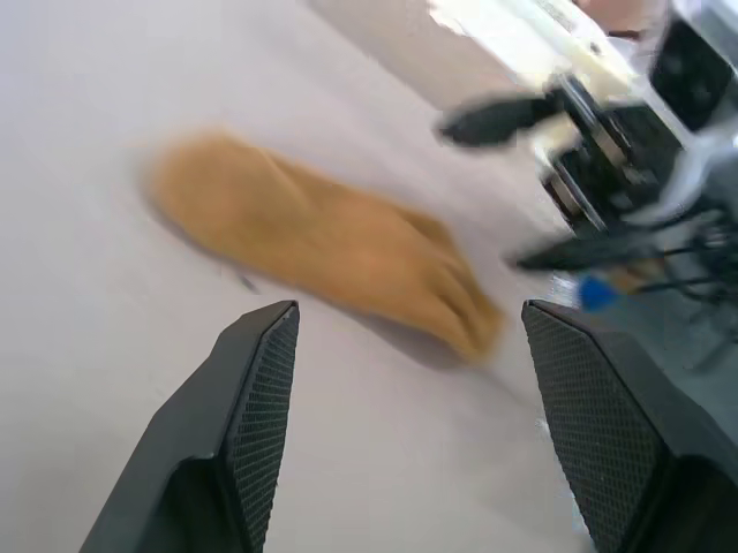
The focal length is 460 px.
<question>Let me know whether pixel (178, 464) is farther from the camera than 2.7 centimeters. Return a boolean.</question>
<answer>True</answer>
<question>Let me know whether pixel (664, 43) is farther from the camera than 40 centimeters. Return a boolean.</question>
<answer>False</answer>
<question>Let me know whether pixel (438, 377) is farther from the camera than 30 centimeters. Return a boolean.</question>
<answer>False</answer>
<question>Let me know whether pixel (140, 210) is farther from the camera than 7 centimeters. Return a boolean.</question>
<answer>True</answer>
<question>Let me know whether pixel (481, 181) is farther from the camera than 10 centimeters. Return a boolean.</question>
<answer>True</answer>
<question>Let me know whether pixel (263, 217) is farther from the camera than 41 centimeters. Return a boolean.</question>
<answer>False</answer>
